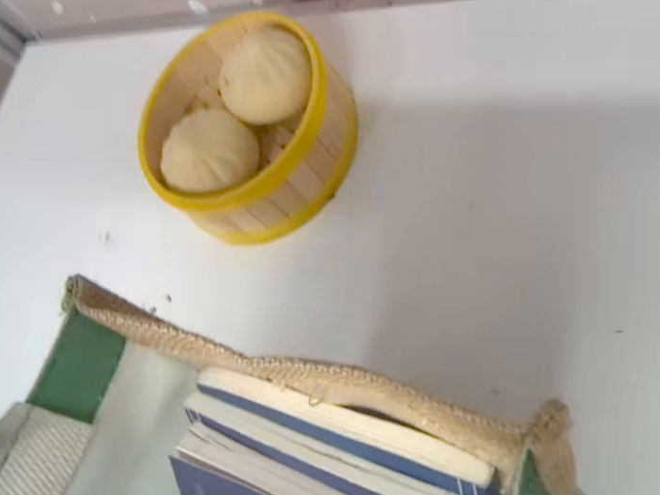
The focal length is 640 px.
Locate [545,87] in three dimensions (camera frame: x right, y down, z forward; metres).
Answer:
(0.154, -0.108, 0.446)

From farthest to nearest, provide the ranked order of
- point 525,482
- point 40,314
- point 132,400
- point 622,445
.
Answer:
1. point 40,314
2. point 622,445
3. point 132,400
4. point 525,482

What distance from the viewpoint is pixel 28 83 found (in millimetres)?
722

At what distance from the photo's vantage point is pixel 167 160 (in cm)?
48.3

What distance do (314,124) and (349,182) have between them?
5.9cm

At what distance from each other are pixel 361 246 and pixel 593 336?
16.7 centimetres

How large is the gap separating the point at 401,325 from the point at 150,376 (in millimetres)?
200

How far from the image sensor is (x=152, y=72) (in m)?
0.637

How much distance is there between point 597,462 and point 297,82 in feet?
0.995

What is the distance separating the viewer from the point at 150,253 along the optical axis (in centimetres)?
54.9

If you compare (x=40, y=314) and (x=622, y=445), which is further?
(x=40, y=314)

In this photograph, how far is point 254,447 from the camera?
0.265m

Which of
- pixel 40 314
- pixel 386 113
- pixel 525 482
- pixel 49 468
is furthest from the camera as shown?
pixel 40 314

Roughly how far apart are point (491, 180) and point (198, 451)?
0.873ft

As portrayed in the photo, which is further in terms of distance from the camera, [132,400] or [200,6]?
[200,6]

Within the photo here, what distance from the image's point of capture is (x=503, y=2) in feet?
1.600

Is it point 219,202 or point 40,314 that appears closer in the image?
point 219,202

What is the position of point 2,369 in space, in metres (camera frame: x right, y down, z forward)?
(-0.286, 0.096, 0.576)

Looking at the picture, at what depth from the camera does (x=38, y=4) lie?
2.396 feet

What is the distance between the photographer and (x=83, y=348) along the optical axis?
0.243m

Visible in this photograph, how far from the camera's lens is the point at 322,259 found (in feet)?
1.558

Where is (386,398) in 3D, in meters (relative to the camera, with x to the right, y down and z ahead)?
(0.018, 0.044, 0.208)

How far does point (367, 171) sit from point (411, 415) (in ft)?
0.942
